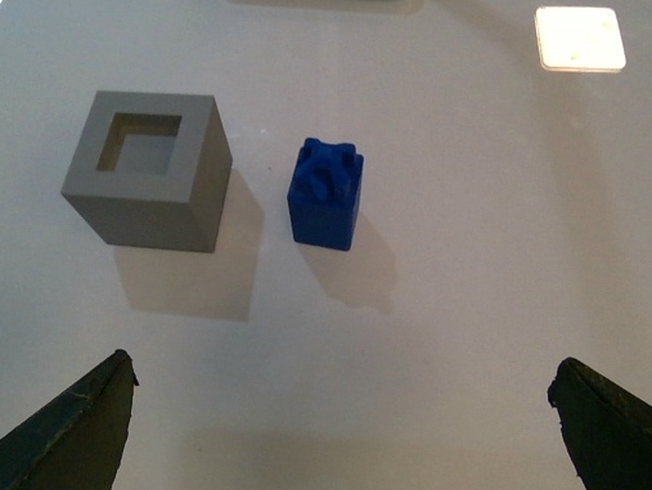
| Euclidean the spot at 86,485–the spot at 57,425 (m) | 0.014 |
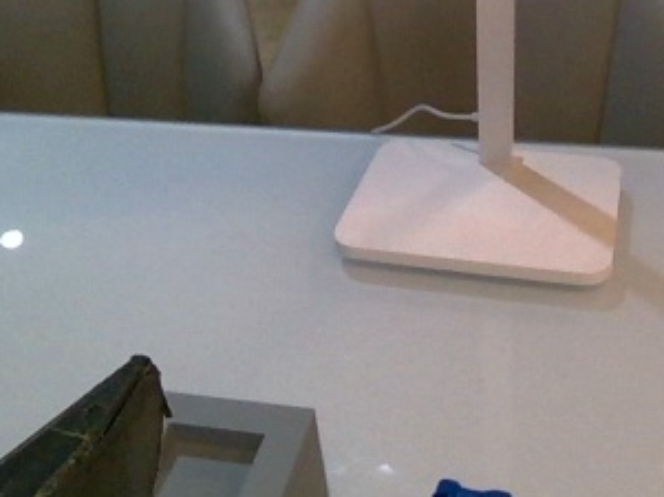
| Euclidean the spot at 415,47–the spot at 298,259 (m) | 0.344 |
